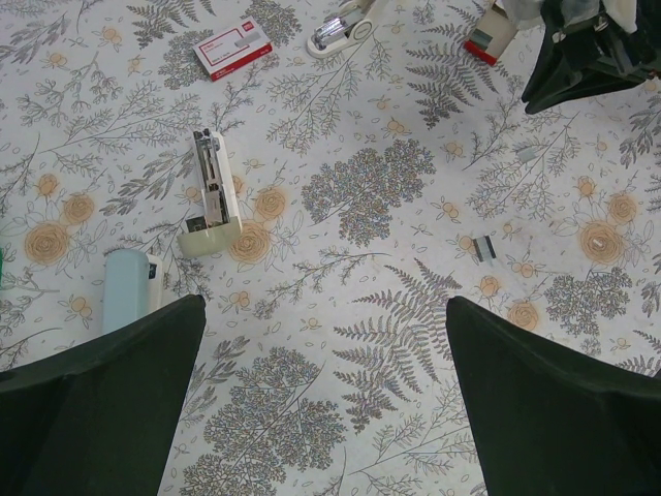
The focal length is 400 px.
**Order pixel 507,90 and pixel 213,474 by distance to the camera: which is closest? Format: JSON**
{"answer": "pixel 213,474"}

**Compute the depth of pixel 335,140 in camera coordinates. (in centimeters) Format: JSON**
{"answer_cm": 38.5}

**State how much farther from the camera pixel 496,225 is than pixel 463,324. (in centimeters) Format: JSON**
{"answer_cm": 24.0}

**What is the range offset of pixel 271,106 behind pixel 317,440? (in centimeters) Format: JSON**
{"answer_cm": 5.9}

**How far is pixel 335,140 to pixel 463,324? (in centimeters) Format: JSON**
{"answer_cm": 28.8}

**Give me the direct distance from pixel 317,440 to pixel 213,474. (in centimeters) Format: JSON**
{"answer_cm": 8.9}

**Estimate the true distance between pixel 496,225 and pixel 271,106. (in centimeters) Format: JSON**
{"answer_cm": 24.3}

